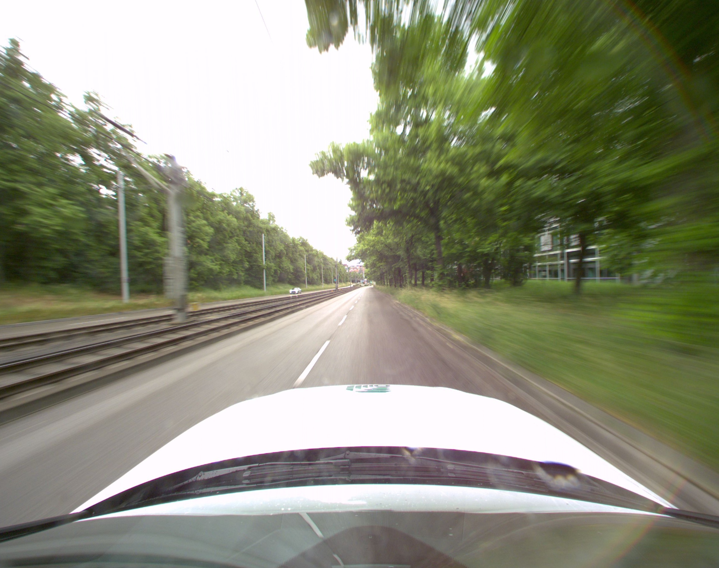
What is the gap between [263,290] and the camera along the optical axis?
48.6 meters

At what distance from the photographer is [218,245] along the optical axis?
3913 cm

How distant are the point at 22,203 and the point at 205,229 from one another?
15153 mm

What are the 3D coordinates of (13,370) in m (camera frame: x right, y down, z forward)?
(-6.48, 1.61, 4.97)

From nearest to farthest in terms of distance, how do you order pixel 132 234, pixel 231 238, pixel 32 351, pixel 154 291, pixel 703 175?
pixel 703 175 → pixel 32 351 → pixel 132 234 → pixel 154 291 → pixel 231 238

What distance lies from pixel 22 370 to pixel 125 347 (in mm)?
1907

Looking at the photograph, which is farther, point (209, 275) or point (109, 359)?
point (209, 275)

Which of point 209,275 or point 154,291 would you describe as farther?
point 209,275

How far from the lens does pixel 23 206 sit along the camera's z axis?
53.1ft

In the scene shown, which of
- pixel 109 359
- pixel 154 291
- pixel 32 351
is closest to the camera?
pixel 109 359

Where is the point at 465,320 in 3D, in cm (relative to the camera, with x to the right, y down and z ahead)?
(247, 93, 662)

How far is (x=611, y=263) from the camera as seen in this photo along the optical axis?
62.9 ft

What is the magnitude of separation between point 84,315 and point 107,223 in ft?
27.4

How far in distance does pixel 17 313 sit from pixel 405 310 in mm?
20902

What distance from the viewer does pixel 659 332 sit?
3.01 meters

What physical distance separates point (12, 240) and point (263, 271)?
35964mm

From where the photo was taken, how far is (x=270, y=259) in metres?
57.1

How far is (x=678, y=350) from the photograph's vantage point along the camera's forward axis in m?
3.08

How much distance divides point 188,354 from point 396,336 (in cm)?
520

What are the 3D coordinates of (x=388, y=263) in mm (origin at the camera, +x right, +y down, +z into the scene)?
(2620, -2085, 29808)

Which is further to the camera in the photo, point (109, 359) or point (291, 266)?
point (291, 266)

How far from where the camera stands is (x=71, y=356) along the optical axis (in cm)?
599

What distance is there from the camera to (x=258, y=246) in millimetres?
50864
